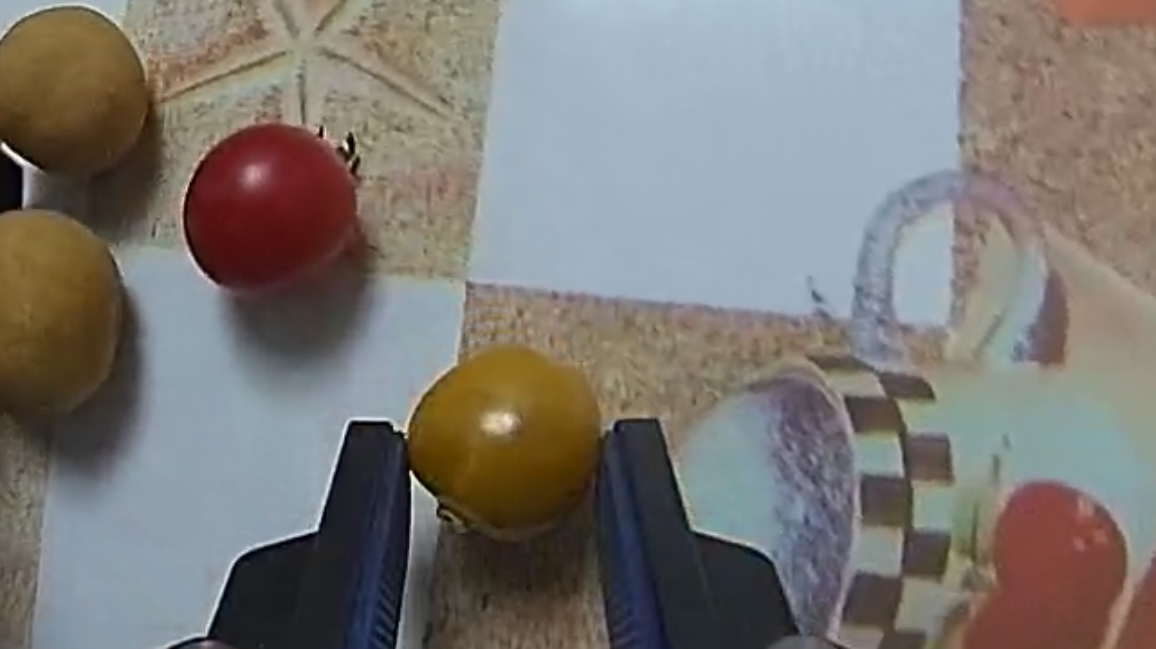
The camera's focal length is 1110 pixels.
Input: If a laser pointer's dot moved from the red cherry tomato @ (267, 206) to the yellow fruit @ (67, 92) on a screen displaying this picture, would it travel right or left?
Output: left
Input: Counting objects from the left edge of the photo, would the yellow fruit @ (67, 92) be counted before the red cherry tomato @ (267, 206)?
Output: yes
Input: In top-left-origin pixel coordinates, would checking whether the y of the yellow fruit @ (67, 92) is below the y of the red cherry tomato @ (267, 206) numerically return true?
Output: yes
